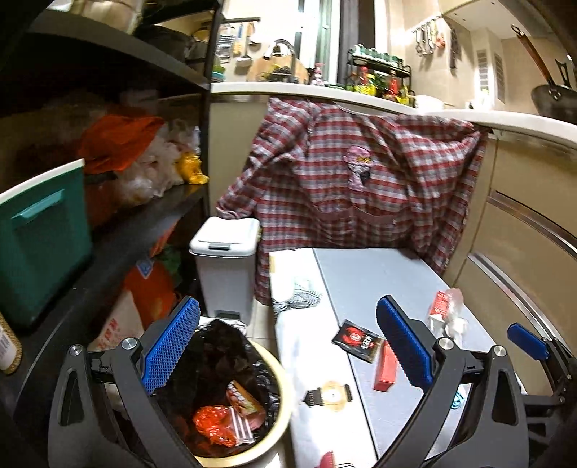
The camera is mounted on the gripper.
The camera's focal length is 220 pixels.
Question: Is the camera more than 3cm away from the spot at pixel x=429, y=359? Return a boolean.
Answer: true

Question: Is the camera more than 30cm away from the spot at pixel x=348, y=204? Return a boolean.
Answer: true

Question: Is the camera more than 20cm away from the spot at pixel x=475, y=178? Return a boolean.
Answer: true

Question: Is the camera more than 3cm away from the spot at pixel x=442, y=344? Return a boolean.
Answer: true

